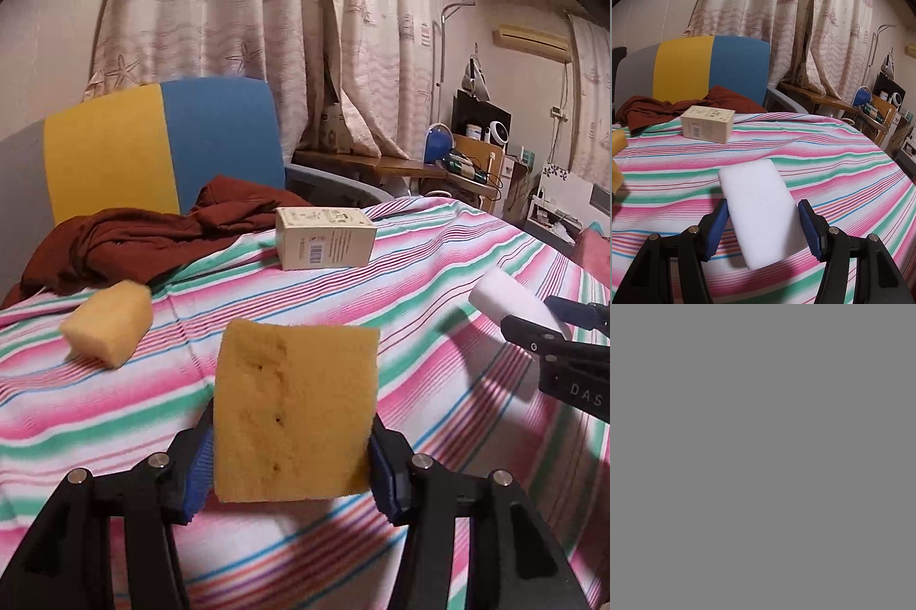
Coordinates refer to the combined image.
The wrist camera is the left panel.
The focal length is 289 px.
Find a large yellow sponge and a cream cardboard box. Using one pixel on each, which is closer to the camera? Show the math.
Large yellow sponge: at (295, 410), depth ≈ 9.5 cm
Cream cardboard box: at (326, 239), depth ≈ 27.8 cm
Depths: 9.5 < 27.8
Closer to the camera: large yellow sponge
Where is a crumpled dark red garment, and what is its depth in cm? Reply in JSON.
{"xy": [122, 244], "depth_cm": 24.7}
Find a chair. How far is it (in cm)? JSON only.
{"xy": [154, 145], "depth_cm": 63.9}
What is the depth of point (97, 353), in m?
0.17
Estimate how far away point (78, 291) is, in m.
0.26
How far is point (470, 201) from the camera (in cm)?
159.0
